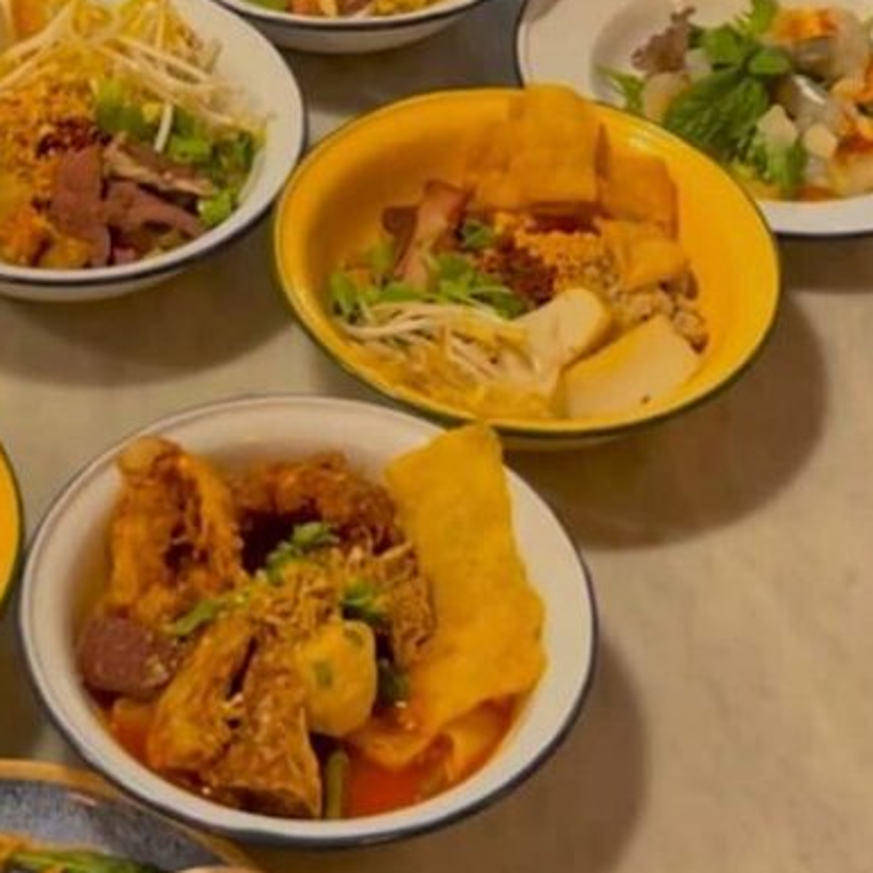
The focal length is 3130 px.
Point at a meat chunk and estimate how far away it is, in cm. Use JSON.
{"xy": [170, 534], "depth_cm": 88.0}
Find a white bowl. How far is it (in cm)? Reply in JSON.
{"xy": [263, 442], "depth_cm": 91.1}
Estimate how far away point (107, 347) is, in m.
1.00
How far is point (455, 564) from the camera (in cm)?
87.6
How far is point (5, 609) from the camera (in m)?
0.88
